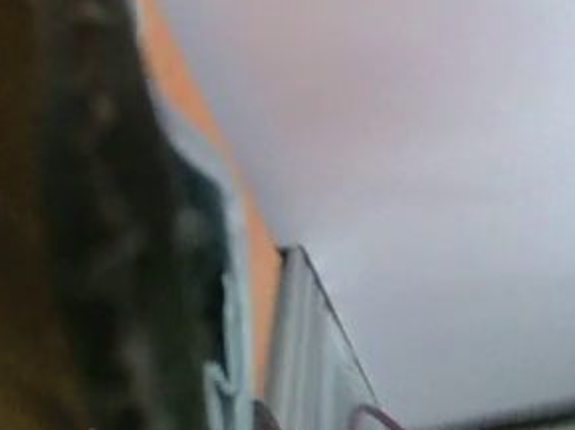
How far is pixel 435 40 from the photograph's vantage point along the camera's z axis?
0.618 meters

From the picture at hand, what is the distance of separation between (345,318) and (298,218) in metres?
0.131

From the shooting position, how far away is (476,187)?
0.698 meters

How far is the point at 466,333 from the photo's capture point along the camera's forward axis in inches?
31.57

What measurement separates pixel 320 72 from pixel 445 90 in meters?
0.102

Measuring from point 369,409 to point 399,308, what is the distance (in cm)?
11.0

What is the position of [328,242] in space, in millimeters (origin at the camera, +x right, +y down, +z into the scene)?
(36, 25, 742)

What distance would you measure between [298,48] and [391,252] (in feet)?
0.743

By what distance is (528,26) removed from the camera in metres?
0.609

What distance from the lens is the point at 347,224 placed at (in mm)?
728

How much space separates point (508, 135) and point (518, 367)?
0.277 metres

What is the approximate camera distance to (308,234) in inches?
29.00

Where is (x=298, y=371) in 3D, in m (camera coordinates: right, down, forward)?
(0.007, 0.125, 0.637)

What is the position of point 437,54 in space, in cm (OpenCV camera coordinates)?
(11.7, -12.8, 62.4)

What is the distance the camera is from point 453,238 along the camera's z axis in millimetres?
733

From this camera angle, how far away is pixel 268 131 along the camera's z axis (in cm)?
67.0

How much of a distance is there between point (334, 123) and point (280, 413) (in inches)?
9.56

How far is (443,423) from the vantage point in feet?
2.884
